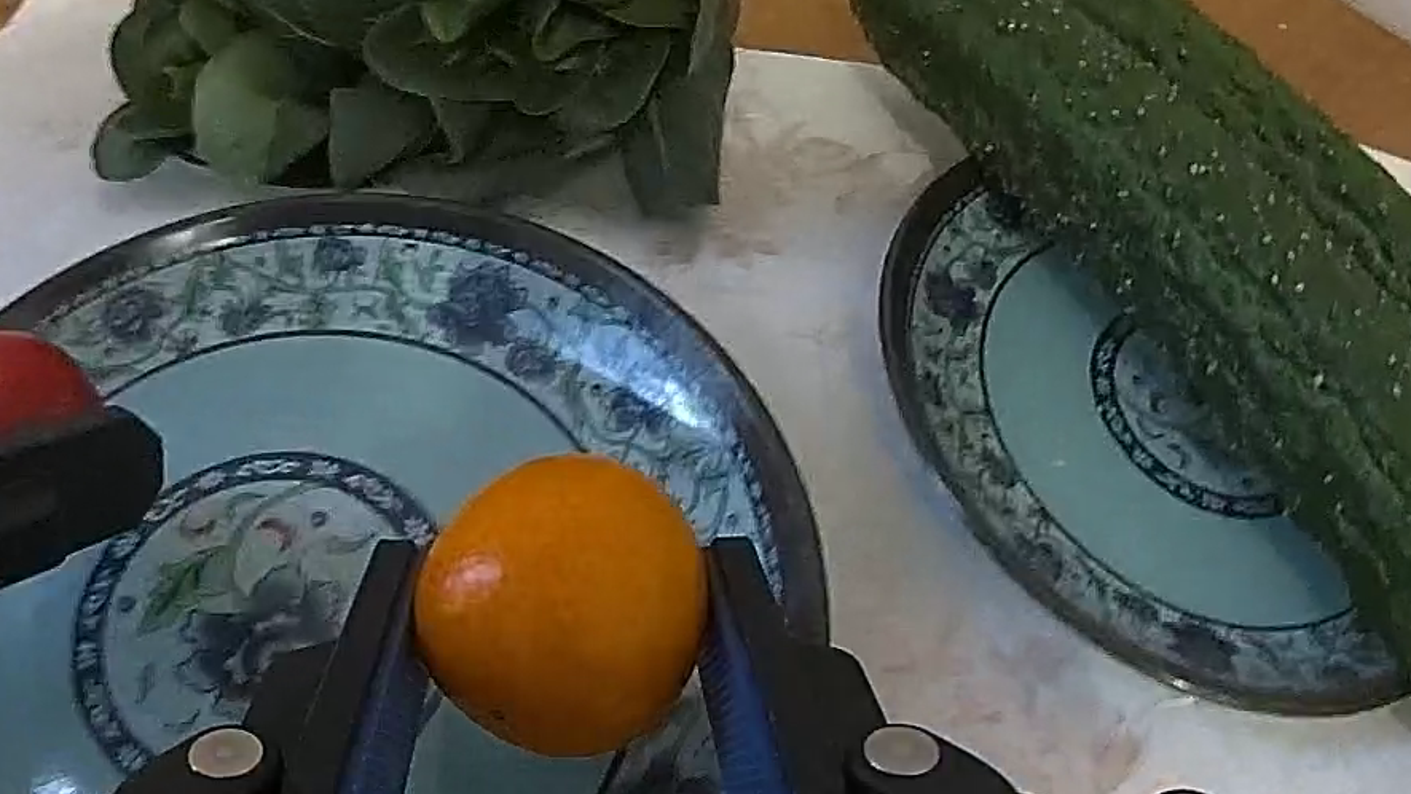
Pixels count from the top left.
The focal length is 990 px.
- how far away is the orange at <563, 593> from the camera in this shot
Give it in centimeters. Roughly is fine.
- Approx. 10 centimeters.
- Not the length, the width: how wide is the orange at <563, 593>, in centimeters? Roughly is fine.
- Approx. 3 centimeters.
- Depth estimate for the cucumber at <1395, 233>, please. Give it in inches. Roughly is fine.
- Approx. 5 inches.
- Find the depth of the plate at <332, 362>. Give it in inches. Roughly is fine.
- Approx. 7 inches.
